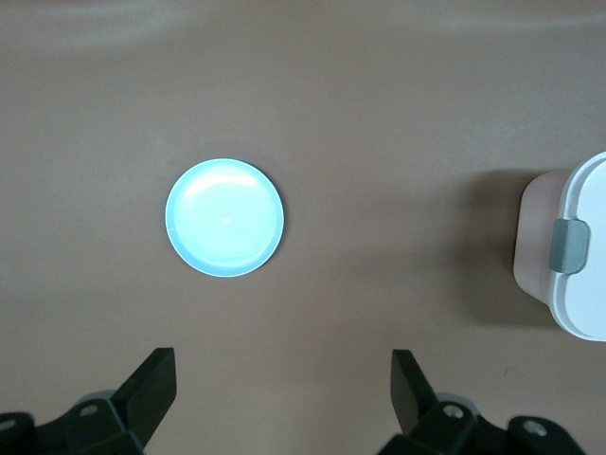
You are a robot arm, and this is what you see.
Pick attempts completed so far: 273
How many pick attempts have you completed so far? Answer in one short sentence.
I have completed 273 pick attempts so far.

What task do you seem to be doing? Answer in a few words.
Possibly tabletop pick-and-place.

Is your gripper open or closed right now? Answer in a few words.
It's open.

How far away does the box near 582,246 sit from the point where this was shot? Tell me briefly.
The camera is 43.7cm from the box near 582,246.

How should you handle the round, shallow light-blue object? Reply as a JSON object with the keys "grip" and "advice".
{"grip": "gentle pinch on the rim", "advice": "Come down over one edge, close lightly and keep it level as you lift."}

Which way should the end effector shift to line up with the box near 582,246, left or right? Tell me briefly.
Confirmed: right.

